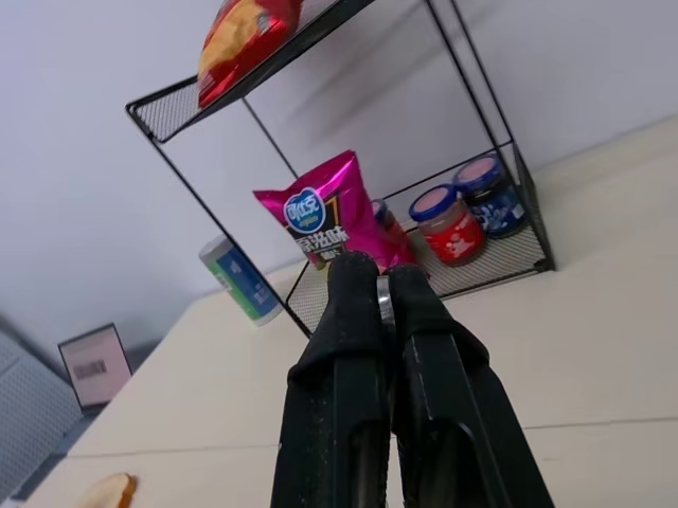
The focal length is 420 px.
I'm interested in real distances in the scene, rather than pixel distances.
Calculate the distance from pixel column 520, row 29 to pixel column 76, row 370. Round it.
Answer:
130 cm
how far is pixel column 553, row 183 from pixel column 477, row 228 in real life
Round it.
Answer:
12 cm
Looking at this photo, what's the depth of pixel column 642, row 389? Round it.
Answer:
26 cm
By what amount is pixel column 553, row 183 deeper than pixel column 402, row 279? Round it.
Answer:
42 cm
